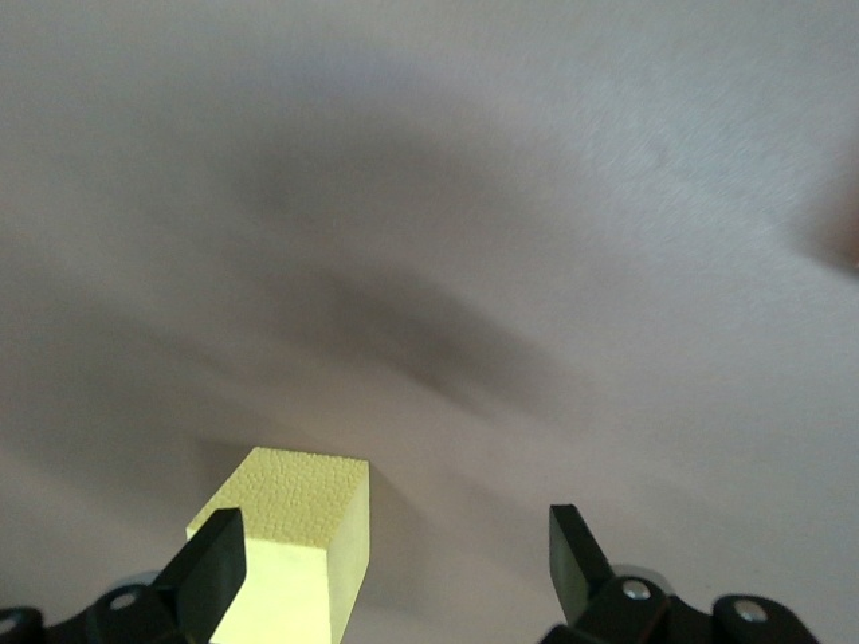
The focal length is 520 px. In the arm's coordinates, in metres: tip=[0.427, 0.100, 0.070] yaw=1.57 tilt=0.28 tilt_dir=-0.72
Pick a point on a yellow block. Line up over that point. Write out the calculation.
Yellow block: at (290, 537)
Going straight down, the gripper lands at: (437, 402)
Gap right in the picture: about -0.050 m
Gap up in the picture: about -0.035 m
Picture right, in the arm's axes = (cos(yaw), sin(yaw)) = (cos(1.57), sin(1.57)) = (0.001, 1.000)
Picture up, in the arm's axes = (-sin(yaw), cos(yaw)) = (-1.000, 0.001)
Move = gap right * picture right + gap up * picture up = -0.050 * (0.001, 1.000) + (-0.035) * (-1.000, 0.001) = (0.035, -0.050) m
Target = tip + move = (0.427, 0.100) + (0.035, -0.050) = (0.462, 0.050) m
Distance to move = sqrt(0.035^2 + (-0.050)^2) = 0.061 m
Lined up before moving (within 0.02 m)? 0.061 >= 0.02, so no
